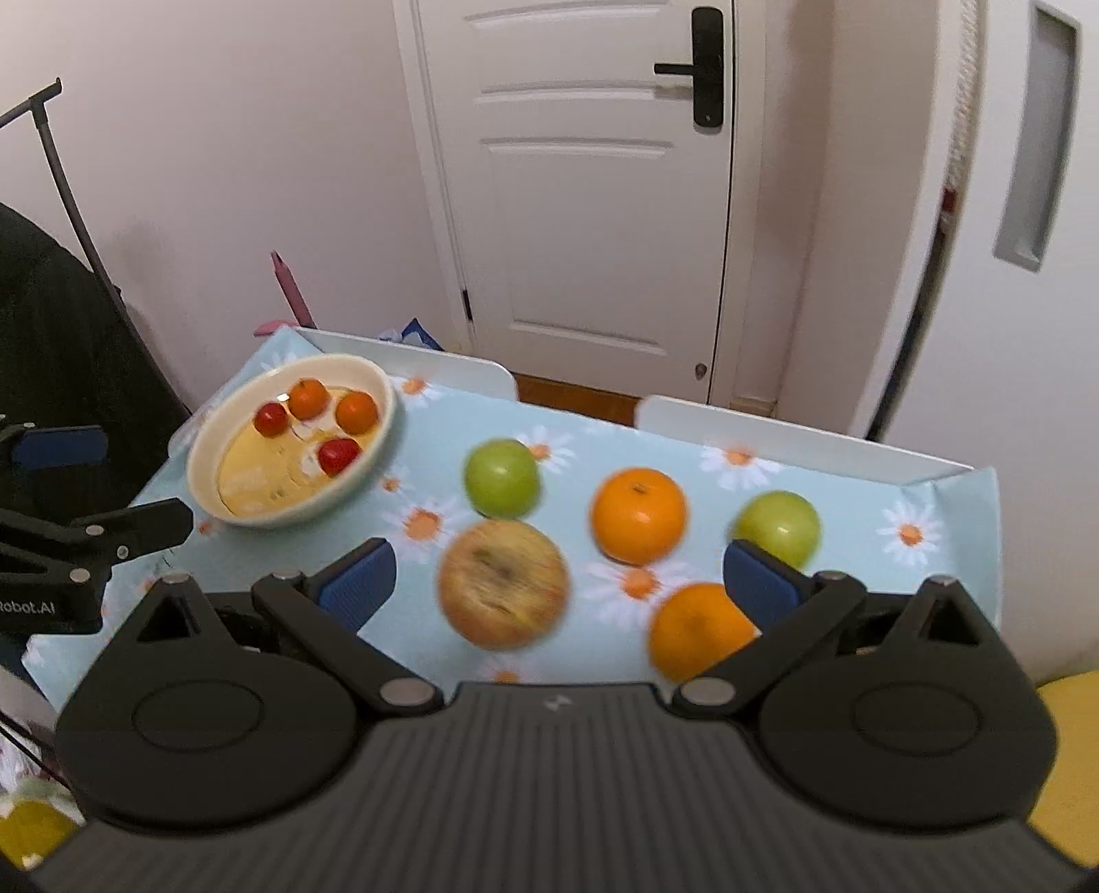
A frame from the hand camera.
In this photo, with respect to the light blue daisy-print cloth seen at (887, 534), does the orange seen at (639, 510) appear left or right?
left
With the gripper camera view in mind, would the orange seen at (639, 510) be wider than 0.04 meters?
yes
